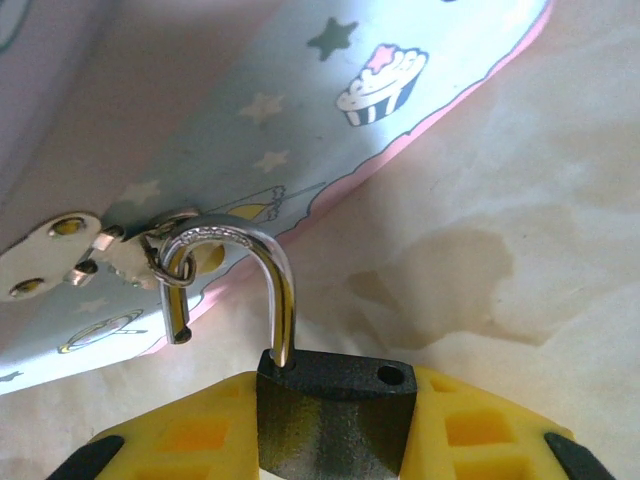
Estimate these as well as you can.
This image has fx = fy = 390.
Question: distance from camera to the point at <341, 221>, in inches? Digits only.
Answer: 4.1

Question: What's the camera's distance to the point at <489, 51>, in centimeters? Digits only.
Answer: 7.7

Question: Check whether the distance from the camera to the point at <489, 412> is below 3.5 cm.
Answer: Nope

